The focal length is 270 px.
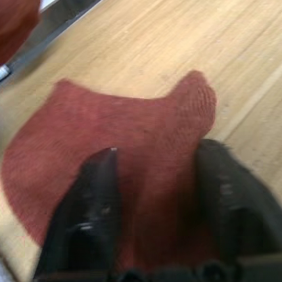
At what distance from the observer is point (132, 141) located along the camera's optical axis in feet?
0.358

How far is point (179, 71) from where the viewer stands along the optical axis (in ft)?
0.489

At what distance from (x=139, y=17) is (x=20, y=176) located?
12.5 cm

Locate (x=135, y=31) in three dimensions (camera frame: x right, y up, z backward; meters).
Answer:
(-0.004, 0.071, -0.170)

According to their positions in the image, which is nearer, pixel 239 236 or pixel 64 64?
pixel 239 236

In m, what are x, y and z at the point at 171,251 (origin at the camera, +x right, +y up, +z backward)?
(0.010, -0.035, -0.085)

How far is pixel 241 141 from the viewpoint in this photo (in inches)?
4.75

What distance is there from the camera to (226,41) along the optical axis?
153 millimetres

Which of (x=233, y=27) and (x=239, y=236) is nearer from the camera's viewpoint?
(x=239, y=236)

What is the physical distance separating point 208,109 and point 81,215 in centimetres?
7.1

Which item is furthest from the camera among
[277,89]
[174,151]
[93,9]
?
[93,9]

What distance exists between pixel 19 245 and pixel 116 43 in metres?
0.126

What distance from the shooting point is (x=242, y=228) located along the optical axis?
0.239ft

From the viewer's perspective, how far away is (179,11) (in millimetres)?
171

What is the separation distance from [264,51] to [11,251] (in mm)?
159

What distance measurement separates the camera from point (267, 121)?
12.4 centimetres

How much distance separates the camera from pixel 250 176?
0.253ft
